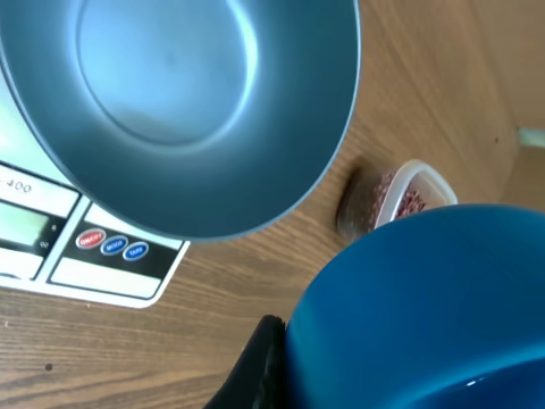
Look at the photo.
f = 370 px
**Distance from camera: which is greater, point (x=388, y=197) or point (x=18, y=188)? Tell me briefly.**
Point (x=388, y=197), by depth.

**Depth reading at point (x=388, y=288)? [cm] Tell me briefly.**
Roughly 6.8cm.

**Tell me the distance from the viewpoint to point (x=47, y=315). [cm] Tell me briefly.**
Roughly 23.4cm from the viewpoint.

